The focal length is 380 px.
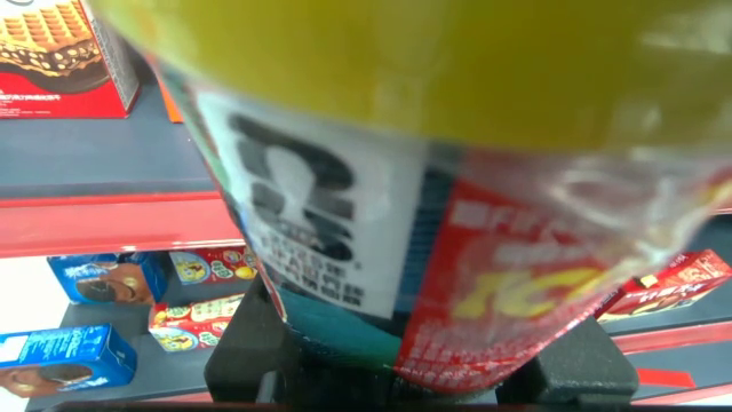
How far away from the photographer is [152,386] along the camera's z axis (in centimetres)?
52.8

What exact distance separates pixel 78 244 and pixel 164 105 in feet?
0.42

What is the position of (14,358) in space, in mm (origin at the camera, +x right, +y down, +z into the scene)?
(-430, 182, 451)

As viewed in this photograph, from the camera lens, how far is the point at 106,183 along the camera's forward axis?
0.802 feet

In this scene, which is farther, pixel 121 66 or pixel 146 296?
pixel 146 296

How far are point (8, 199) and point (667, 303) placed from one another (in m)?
0.93

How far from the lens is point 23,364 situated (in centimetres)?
44.9

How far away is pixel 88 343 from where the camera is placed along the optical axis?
0.47 meters

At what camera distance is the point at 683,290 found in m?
0.66

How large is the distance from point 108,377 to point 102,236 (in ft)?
1.25

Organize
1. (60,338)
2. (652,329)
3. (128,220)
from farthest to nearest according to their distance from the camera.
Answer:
(652,329), (60,338), (128,220)

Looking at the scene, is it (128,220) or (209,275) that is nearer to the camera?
(128,220)

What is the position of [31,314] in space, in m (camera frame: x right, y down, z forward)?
(-0.503, 0.157, 0.553)

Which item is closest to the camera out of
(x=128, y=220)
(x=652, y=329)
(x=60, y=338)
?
(x=128, y=220)

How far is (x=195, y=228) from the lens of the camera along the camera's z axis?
250 millimetres

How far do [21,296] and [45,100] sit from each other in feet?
1.51

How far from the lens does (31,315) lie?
55.3 centimetres

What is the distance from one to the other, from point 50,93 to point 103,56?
5.1cm

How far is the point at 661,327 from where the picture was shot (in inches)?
27.79

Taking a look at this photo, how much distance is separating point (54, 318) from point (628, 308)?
953 mm

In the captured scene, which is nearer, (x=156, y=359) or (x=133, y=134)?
(x=133, y=134)

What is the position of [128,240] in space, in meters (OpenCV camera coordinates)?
(-0.156, 0.021, 0.243)

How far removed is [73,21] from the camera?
0.24 metres
